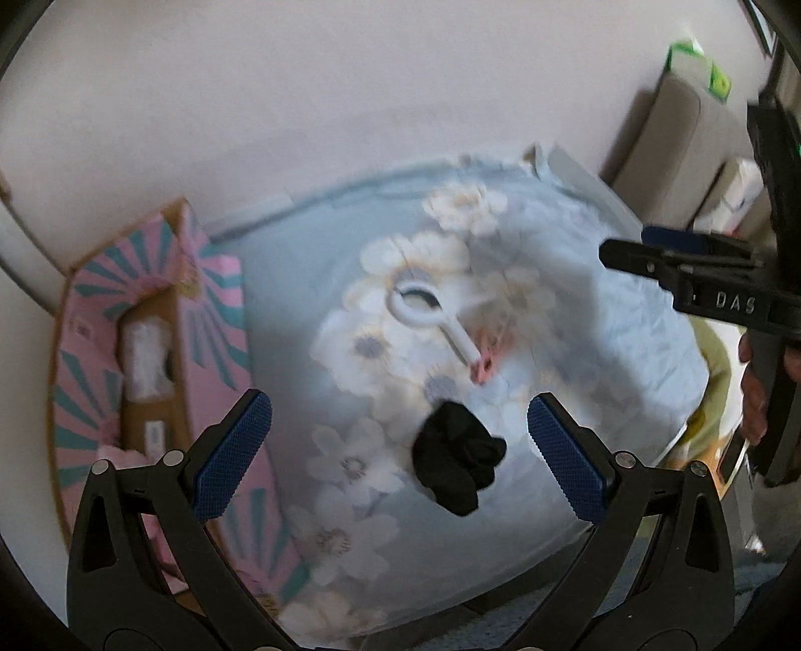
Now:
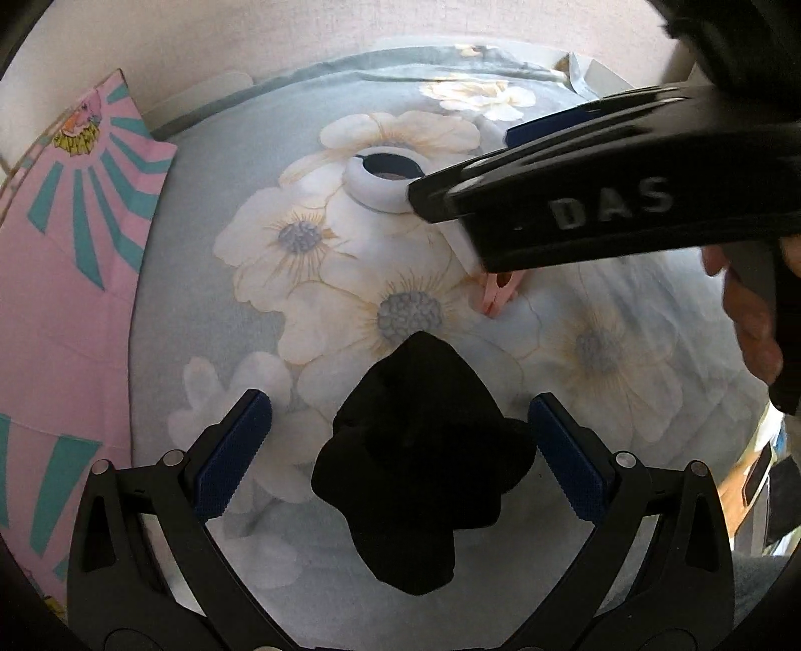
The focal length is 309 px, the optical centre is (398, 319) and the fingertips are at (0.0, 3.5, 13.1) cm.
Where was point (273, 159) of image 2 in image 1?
[331, 282]
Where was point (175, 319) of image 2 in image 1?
[297, 403]
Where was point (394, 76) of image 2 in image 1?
[401, 193]
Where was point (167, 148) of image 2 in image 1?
[234, 262]
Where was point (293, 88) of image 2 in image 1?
[325, 207]
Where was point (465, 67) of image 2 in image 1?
[453, 175]
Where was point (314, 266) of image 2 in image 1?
[382, 365]
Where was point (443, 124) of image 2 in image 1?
[444, 246]
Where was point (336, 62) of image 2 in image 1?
[356, 183]
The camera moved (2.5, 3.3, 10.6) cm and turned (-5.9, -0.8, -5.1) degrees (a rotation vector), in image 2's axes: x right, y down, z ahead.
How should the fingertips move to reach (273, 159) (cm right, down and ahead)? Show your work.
In image 1: (331, 282)
Lens distortion: too large to triangulate
Depth by eye ≈ 15.8 cm
Right of the camera ≈ -7.6 cm
Down from the camera ≈ -9.6 cm
Offset = (right, down, depth) − fingertips = (-7.6, -9.6, 15.8) − (0.0, 3.5, 13.1) = (-7.6, -13.1, 2.7) cm
Between the fingers? no
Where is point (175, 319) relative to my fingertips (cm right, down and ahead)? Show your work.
In image 1: (297, 403)
Lens distortion: too large to triangulate
Depth by eye ≈ 11.4 cm
Right of the camera ≈ -10.1 cm
Down from the camera ≈ 0.0 cm
Offset = (right, down, depth) − fingertips = (-10.1, 0.0, 11.4) − (0.0, 3.5, 13.1) = (-10.1, -3.5, -1.7) cm
Between the fingers? no
